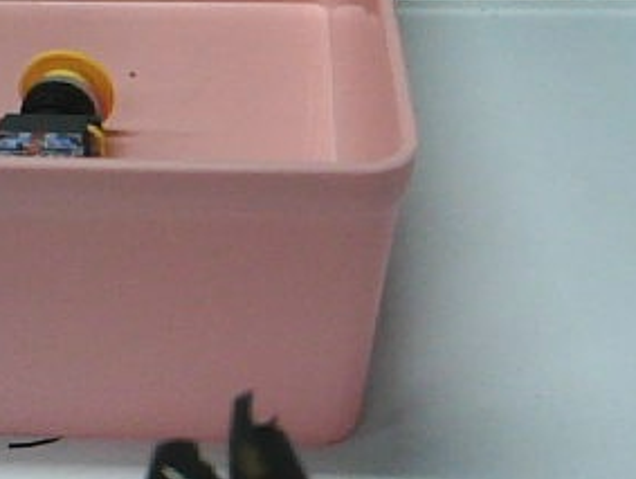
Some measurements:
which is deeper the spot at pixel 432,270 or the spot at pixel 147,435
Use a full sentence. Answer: For the spot at pixel 432,270 versus the spot at pixel 147,435, the deeper object is the spot at pixel 432,270.
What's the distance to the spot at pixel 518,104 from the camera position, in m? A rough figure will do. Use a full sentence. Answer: The spot at pixel 518,104 appears at a camera distance of 0.49 m.
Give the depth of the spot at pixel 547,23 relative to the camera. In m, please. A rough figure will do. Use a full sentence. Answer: The camera sees the spot at pixel 547,23 at a depth of 0.55 m.
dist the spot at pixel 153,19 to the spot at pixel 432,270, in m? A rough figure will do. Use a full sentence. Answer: From the spot at pixel 153,19 to the spot at pixel 432,270 it is 0.23 m.
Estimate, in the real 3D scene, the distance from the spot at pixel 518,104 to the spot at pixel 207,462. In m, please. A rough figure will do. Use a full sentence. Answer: The direct distance between the spot at pixel 518,104 and the spot at pixel 207,462 works out to 0.41 m.
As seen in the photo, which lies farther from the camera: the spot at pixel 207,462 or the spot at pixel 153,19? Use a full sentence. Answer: Between the spot at pixel 153,19 and the spot at pixel 207,462, the one that lies farther from the camera is the spot at pixel 153,19.
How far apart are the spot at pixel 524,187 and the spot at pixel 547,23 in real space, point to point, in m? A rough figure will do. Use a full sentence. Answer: In the real scene, the spot at pixel 524,187 and the spot at pixel 547,23 are separated by 0.15 m, point to point.
